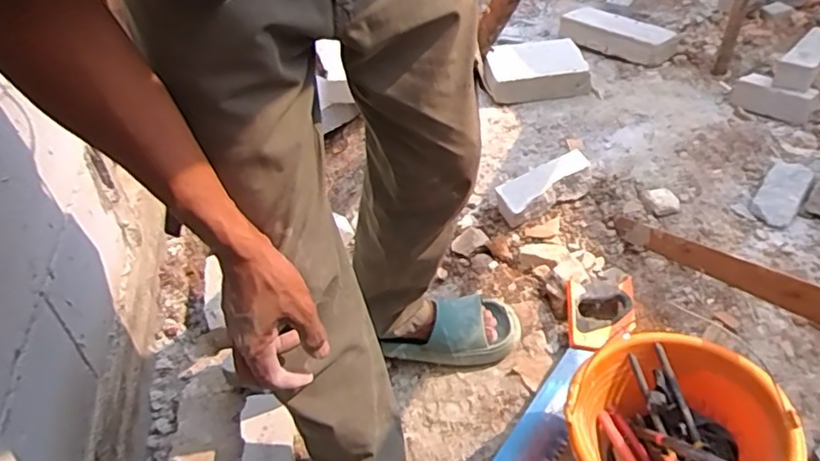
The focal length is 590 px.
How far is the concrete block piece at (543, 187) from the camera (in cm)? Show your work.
Edges: (498, 210), (590, 165)
Physical span ≈ 21.7 cm
Span in pixels = √((590 − 498)² + (210 − 165)²) = 102 px
Depth = focal length × physical span ÷ span in pixels = 590 × 21.7 ÷ 102 = 125.5 cm
